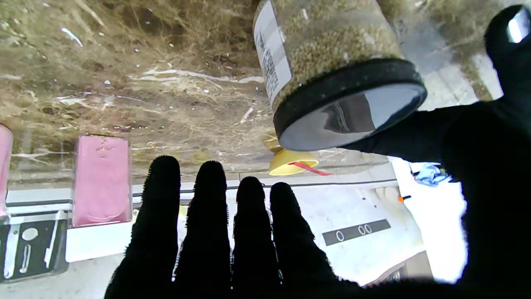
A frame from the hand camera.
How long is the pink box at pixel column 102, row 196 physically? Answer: I'd guess 0.101 metres.
